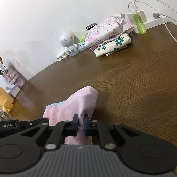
The green spray bottle at (139, 23) lies at roughly 0.302 m from the camera.
The distance of the white robot-shaped speaker at (67, 42) from the green spray bottle at (139, 23) is about 0.366 m.
The depth of the spot at (135, 125) is 0.154 m.
The additional distance from the camera to the white robot-shaped speaker at (67, 42), beyond the spot at (103, 42), is 0.171 m.
Along the camera's viewing axis, the spot at (118, 24) is 0.259 m out.
The spot at (65, 15) has a depth from the camera of 0.443 m.
Measured point to point, the spot at (103, 42) and the spot at (135, 125) are 0.280 m apart.
The photo places the spot at (59, 42) at a depth of 0.578 m.
